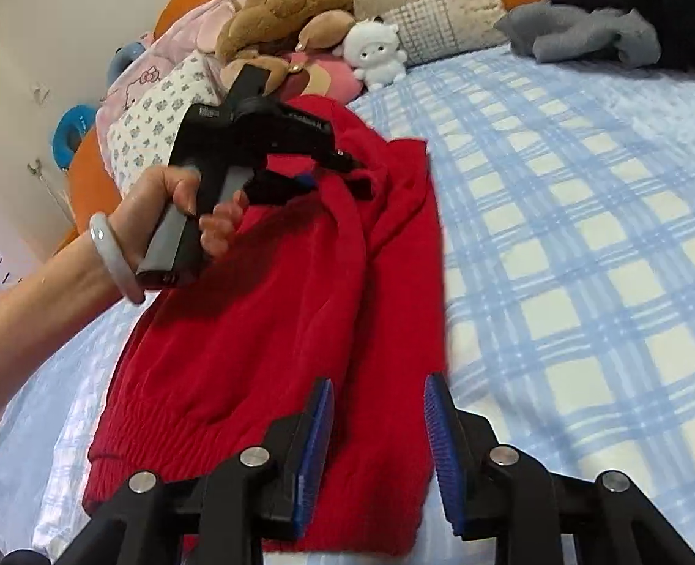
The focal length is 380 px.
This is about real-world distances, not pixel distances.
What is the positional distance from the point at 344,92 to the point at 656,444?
0.84 metres

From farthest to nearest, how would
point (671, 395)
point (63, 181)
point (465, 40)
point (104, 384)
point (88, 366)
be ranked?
point (63, 181), point (465, 40), point (88, 366), point (104, 384), point (671, 395)

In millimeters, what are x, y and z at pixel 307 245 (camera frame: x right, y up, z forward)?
(-32, 29, 297)

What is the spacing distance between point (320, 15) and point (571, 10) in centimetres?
55.3

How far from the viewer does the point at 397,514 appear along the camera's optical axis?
152mm

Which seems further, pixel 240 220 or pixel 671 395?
pixel 240 220

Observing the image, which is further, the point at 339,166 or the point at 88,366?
the point at 88,366

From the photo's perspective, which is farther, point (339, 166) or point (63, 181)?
point (63, 181)

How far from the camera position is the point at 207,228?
0.840ft

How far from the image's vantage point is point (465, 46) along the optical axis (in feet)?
2.34

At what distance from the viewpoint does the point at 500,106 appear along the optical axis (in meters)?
0.40

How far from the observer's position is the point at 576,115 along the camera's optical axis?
30.6 centimetres

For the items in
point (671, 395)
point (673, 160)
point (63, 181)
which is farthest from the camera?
point (63, 181)

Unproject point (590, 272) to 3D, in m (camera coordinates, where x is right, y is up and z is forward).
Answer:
(0.142, 0.007, 0.190)

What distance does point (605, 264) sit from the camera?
0.19 meters

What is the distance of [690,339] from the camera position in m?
0.13

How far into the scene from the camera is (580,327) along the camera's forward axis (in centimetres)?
17.2

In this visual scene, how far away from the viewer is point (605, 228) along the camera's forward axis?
0.664 feet

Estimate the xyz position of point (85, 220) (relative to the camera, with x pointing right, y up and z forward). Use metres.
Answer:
(-1.004, 0.237, 1.173)

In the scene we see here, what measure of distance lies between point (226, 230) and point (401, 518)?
0.22 metres

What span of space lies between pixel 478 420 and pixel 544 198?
22.2 centimetres

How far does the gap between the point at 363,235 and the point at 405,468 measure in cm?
16.7

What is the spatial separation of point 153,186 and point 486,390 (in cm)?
25.3
